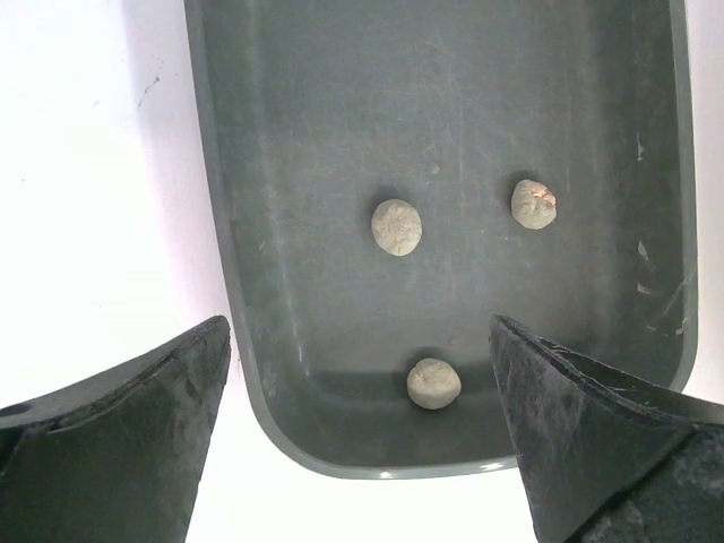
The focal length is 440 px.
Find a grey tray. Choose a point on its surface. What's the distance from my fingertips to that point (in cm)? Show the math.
Where the fingertips would meet: pixel (358, 327), depth ≈ 14.9 cm
Grey tray: pixel (341, 106), depth ≈ 28.6 cm
Forward = object depth - fingertip depth = 28.6 - 14.9 = 13.7 cm
Right of the fingertips ≈ -1.4 cm
Down from the fingertips ≈ -12.6 cm
Straight-line distance = sqrt(forward^2 + right^2 + down^2) = sqrt(13.7^2 + (-1.4)^2 + (-12.6)^2) = 18.7 cm
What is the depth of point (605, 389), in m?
0.084
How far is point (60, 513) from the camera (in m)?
0.069
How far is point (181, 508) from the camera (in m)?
0.110
